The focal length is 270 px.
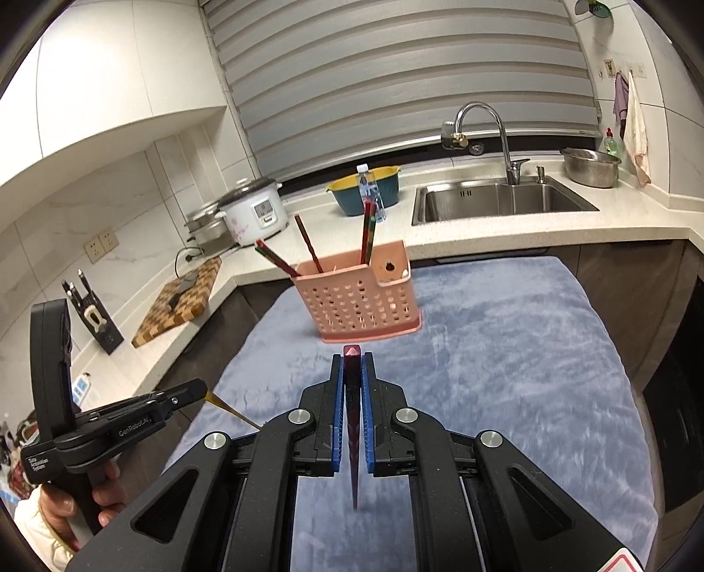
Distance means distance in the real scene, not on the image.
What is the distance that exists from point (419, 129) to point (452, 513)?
3.981ft

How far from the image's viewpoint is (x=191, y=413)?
0.61 m

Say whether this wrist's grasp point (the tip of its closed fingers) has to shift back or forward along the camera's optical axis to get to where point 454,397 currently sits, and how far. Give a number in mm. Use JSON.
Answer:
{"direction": "forward", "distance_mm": 188}

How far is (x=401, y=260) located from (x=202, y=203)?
126.6cm

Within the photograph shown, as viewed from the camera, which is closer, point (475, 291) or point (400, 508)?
point (400, 508)

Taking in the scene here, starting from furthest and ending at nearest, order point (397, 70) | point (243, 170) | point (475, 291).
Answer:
point (243, 170) > point (397, 70) > point (475, 291)

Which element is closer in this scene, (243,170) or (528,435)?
(528,435)

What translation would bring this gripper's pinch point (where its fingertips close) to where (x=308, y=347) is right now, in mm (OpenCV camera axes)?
(-87, 61, 375)

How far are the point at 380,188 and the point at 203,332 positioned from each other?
709 millimetres

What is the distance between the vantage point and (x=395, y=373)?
39.0cm

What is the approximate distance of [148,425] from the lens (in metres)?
0.12

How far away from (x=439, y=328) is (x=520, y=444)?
0.780ft

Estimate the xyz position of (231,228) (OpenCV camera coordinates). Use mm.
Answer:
(-483, -266, 982)

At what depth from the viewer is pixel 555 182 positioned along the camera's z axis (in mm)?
759

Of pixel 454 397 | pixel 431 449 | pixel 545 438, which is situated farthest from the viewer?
pixel 454 397

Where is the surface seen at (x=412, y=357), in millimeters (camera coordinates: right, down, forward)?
(90, 94, 406)

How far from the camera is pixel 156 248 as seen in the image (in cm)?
106.2

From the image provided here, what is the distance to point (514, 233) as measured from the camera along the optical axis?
1.754 ft

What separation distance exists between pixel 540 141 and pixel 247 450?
1.37m

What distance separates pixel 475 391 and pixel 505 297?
20.8 cm

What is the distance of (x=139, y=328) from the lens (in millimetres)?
670

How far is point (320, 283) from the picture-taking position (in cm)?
42.3

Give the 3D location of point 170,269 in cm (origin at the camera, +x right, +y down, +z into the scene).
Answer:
(-90.8, -13.0, 112.9)

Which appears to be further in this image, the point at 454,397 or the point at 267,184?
the point at 267,184

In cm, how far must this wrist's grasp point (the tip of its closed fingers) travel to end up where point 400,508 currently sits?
21.9

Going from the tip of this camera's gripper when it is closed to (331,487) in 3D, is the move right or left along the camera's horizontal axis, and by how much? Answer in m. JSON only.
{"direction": "left", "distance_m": 0.027}

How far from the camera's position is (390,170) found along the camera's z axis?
3.221 feet
